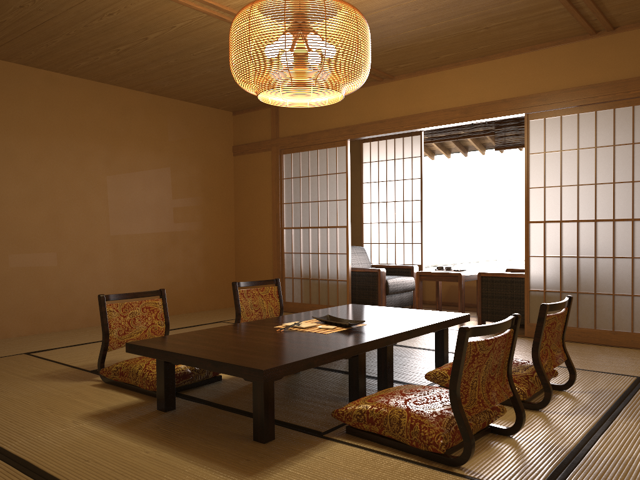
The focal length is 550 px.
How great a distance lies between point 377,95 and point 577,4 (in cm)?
221

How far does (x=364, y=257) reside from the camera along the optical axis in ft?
23.1

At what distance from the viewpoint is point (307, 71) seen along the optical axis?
9.30 feet

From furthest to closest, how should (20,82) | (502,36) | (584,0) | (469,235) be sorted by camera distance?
(469,235) → (20,82) → (502,36) → (584,0)

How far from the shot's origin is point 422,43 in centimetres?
464

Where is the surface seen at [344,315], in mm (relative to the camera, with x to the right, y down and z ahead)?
(166, 437, 3731)

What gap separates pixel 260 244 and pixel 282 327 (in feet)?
11.9

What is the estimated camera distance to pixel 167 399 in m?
2.84

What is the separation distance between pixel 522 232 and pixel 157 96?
29.8 feet

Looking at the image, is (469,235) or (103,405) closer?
(103,405)

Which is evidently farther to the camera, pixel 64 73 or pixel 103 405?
pixel 64 73

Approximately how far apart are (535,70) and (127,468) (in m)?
4.35

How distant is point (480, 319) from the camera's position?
17.9ft

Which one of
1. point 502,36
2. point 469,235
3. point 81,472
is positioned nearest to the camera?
point 81,472

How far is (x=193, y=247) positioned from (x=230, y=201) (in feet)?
2.71

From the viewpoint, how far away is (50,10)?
3902mm

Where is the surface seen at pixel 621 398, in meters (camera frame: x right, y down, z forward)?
(1.63, 0.80, 2.99)

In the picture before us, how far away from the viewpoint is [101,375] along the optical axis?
3.45m

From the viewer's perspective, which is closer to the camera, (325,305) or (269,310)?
(269,310)

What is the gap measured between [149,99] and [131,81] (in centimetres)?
48

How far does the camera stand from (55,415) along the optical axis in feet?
9.19

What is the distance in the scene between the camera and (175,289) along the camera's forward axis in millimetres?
6439

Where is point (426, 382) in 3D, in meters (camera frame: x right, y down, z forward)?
(0.65, 0.80, 3.35)
